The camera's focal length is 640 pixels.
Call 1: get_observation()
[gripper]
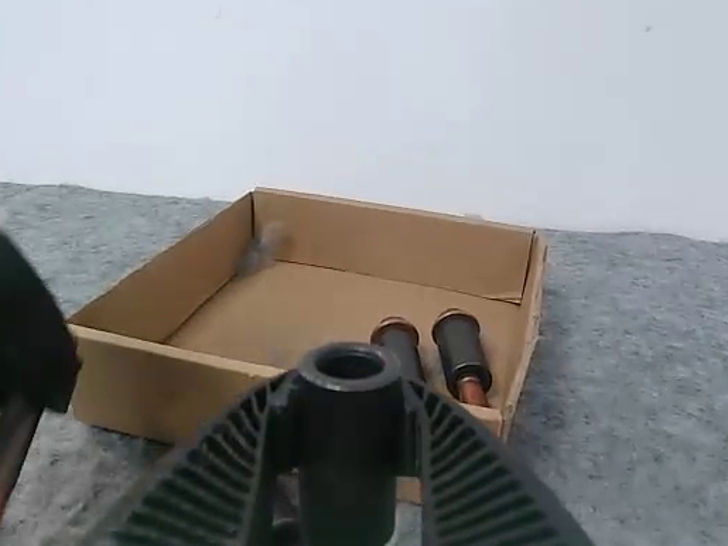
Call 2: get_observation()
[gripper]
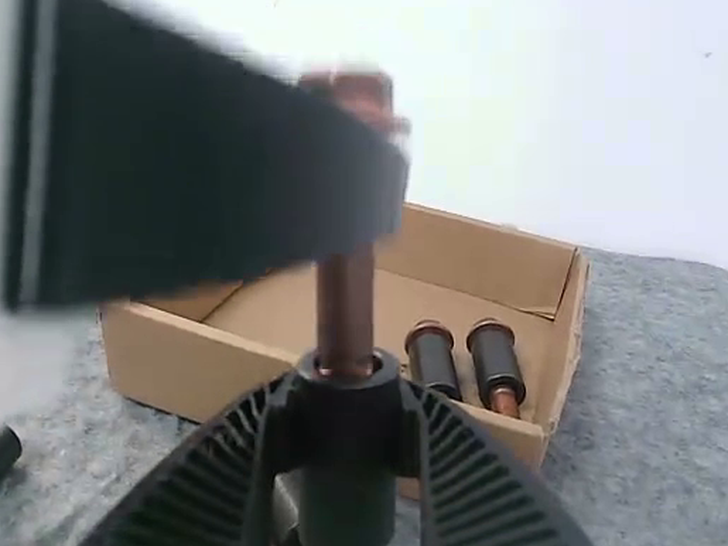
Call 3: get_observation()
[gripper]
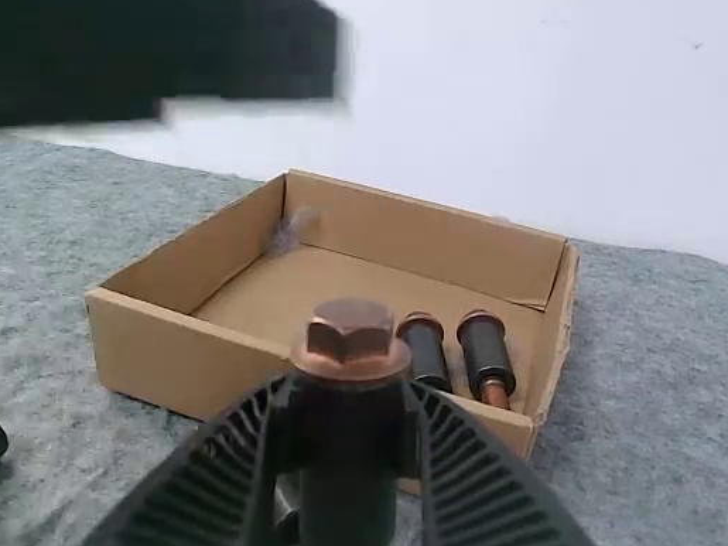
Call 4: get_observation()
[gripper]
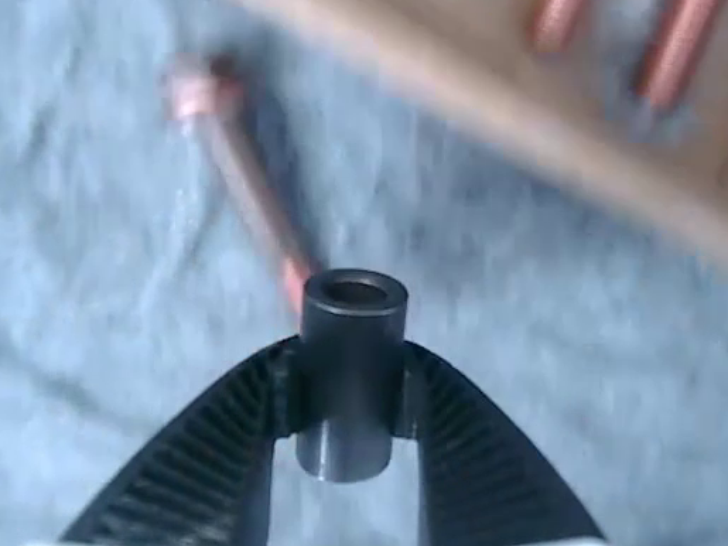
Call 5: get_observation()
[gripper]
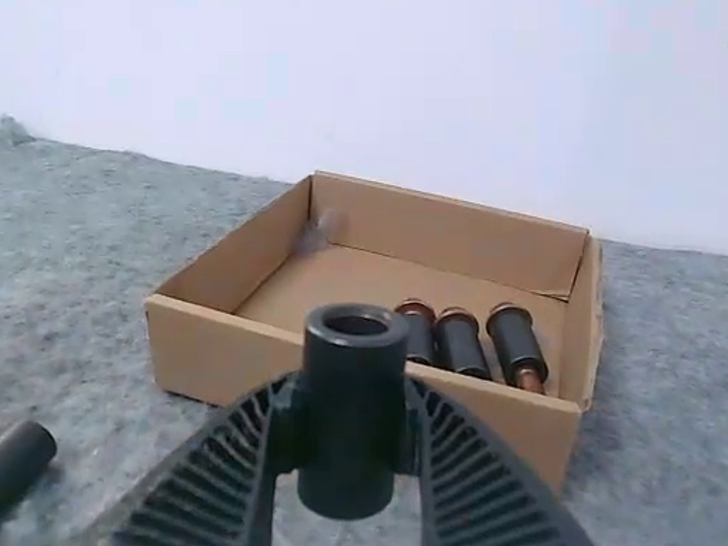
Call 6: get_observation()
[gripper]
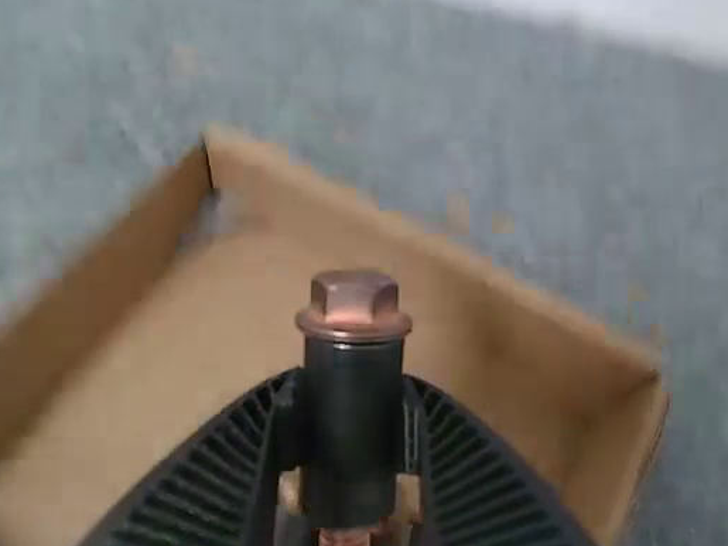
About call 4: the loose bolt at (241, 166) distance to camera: 5.4 inches
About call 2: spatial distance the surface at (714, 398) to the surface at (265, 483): 9.5 inches
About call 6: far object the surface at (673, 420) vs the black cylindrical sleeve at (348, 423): the surface at (673, 420)
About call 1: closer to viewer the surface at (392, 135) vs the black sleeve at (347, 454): the black sleeve at (347, 454)
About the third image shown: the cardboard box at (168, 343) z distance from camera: 8.3 inches
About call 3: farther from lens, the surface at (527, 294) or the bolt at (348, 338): the surface at (527, 294)
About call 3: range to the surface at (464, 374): 10.5 inches
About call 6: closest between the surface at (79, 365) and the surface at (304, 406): the surface at (304, 406)
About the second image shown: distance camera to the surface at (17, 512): 7.7 inches
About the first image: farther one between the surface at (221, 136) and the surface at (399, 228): the surface at (221, 136)
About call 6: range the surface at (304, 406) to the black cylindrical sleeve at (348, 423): 0.4 inches
